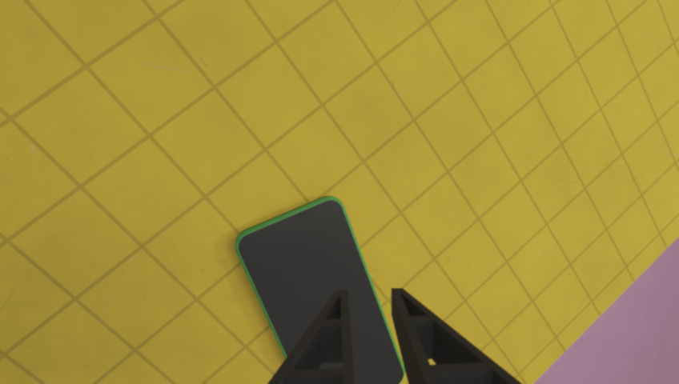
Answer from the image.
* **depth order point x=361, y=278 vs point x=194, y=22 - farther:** point x=361, y=278
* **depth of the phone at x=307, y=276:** 22.3cm
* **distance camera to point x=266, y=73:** 20.8cm
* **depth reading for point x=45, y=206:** 18.8cm
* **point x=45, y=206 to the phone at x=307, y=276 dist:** 14.9cm
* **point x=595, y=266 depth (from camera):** 29.9cm
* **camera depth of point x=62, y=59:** 18.1cm
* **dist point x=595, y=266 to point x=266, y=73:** 30.9cm
